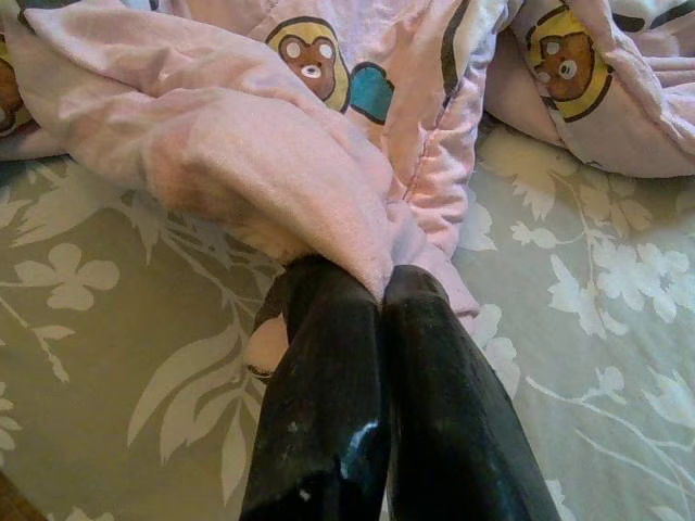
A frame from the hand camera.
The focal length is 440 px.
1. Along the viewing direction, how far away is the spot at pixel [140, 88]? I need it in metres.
It's about 0.171 metres away.
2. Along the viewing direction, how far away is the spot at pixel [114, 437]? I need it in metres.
It's about 0.240 metres away.
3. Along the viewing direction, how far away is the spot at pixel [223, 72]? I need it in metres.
It's about 0.156 metres away.
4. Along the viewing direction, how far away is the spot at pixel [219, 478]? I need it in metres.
It's about 0.239 metres away.
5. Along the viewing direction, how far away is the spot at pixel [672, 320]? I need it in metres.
It's about 0.306 metres away.
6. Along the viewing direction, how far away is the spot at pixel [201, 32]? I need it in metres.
It's about 0.176 metres away.
